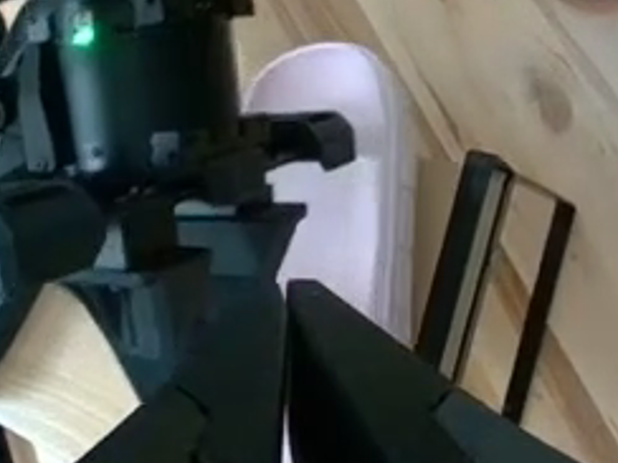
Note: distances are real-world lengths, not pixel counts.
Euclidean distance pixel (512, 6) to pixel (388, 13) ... 0.079 m.
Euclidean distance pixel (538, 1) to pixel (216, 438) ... 0.476 m.
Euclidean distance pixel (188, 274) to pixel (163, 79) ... 0.060 m.
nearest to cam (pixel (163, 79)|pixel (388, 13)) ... Pixel (163, 79).
